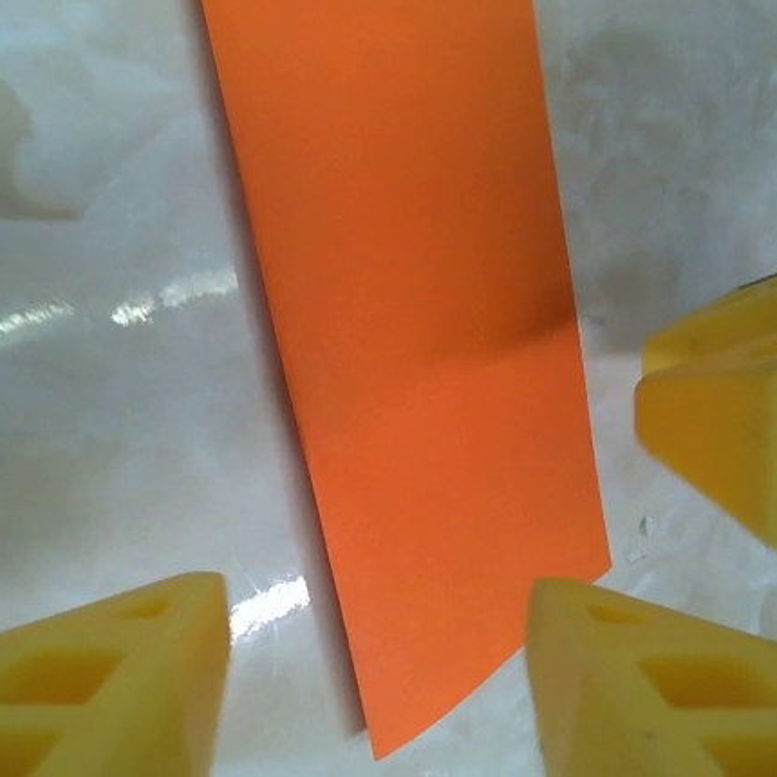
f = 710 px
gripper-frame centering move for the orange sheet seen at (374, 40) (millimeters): 1 left, 64 up
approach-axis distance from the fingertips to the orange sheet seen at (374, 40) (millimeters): 104
